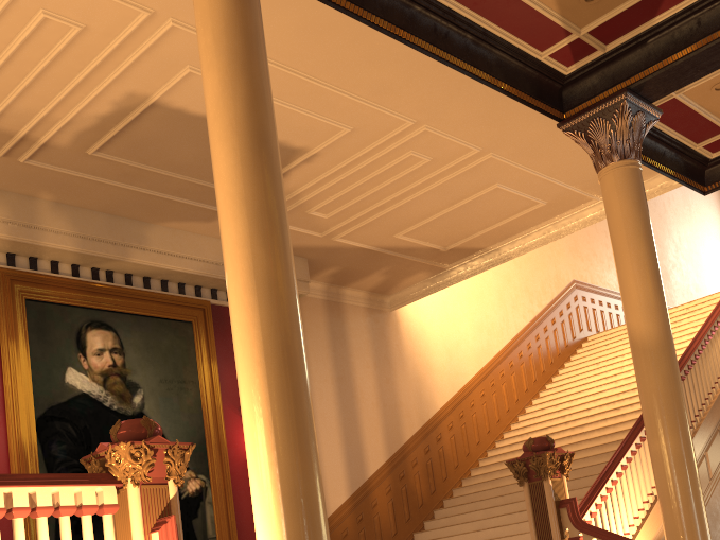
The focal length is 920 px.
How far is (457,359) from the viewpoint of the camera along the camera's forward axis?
47.1 feet

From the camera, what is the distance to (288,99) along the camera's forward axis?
8.25 m

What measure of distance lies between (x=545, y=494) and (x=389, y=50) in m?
3.96

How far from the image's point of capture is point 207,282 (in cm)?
1073

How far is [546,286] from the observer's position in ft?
56.0

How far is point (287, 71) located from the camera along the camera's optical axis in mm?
7816

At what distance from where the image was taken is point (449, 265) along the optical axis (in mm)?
12671

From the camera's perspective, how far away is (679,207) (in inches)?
899

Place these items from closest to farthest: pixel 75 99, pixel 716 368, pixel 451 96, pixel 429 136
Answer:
1. pixel 75 99
2. pixel 451 96
3. pixel 429 136
4. pixel 716 368

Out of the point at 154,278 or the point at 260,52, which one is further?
the point at 154,278

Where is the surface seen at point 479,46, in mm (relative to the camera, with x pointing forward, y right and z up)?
(7602, 895, 1677)

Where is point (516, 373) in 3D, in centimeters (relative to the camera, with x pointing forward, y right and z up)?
(1541, 265, -172)

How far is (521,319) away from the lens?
633 inches

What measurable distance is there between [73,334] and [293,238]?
2.86 m

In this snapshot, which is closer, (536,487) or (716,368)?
(536,487)

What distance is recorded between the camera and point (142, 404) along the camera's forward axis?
961cm

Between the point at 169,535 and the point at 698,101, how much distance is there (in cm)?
666

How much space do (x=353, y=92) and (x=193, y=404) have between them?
3.83 m

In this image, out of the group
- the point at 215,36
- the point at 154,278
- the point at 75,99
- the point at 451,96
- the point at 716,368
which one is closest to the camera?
the point at 215,36

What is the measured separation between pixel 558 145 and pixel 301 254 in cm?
336

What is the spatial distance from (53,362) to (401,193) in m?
4.00

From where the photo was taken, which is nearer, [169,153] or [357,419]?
[169,153]

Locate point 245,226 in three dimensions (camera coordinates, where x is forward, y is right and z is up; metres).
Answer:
(4.63, -0.56, 0.20)
